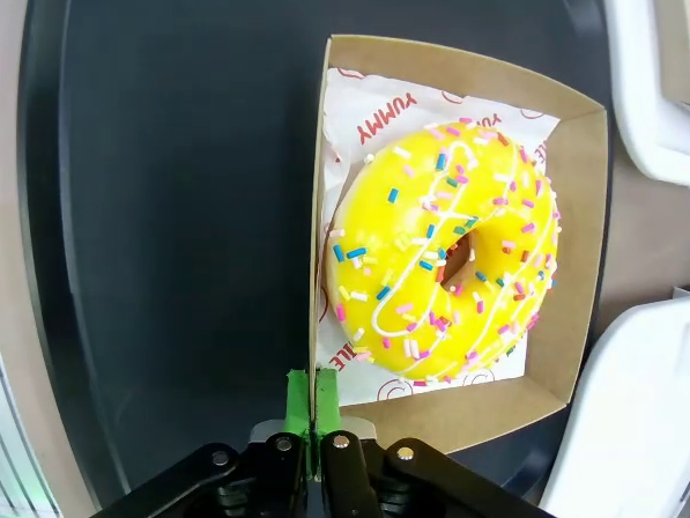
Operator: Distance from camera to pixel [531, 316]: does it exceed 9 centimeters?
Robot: Yes
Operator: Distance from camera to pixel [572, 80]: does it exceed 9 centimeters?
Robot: Yes
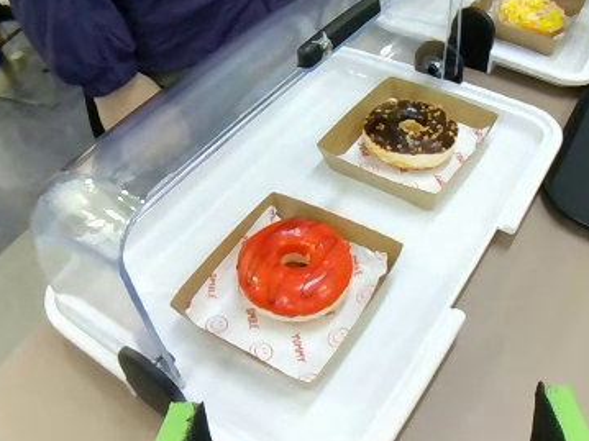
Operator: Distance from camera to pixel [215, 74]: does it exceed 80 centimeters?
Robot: No
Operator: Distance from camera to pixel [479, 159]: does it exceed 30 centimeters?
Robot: Yes
